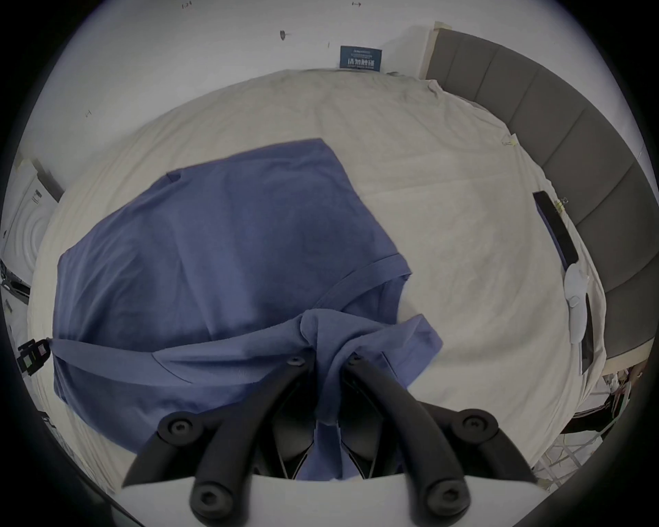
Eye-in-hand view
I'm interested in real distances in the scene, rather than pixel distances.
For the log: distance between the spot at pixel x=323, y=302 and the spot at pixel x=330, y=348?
Roughly 1.7 in.
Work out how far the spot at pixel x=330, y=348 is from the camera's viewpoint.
Roughly 4.0 in.
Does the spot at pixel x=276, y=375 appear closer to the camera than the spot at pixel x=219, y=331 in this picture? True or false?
True.
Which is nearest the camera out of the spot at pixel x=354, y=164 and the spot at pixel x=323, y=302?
The spot at pixel x=323, y=302.
